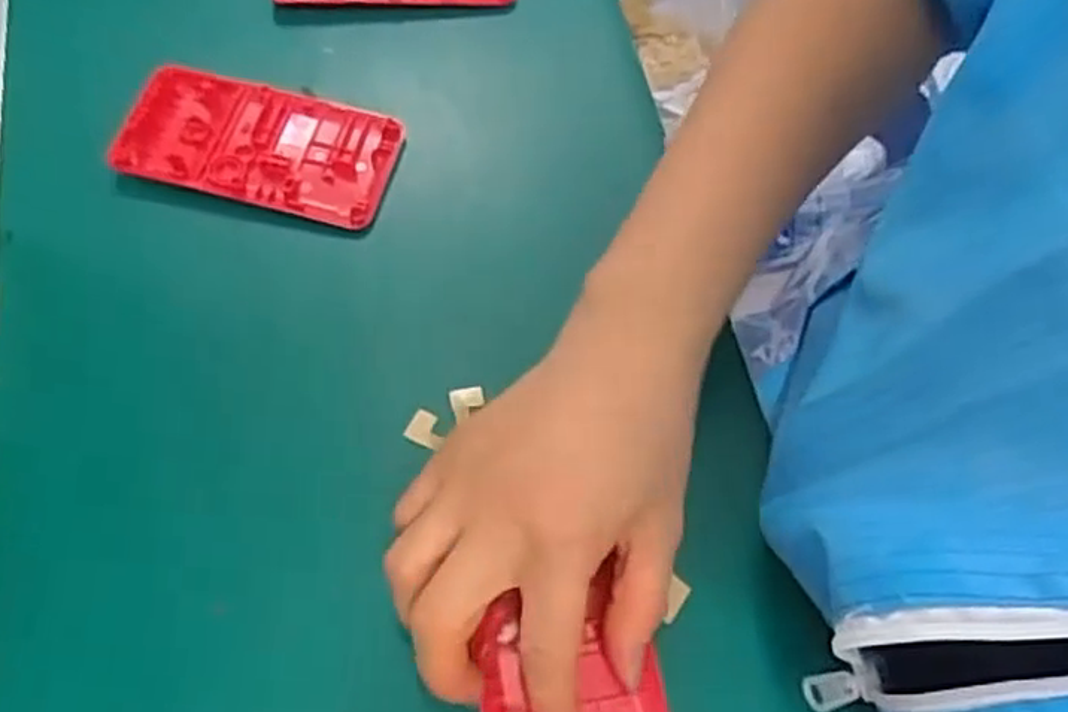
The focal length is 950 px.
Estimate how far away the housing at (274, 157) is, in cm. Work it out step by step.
Endpoints: (128, 111), (390, 178)
True span ≈ 12.3 cm
Span in pixels = sqrt((390 - 128)^2 + (178 - 111)^2) = 270 px
Distance = focal length * true span / span in pixels = 950 * 12.3 / 270 = 43.3 cm
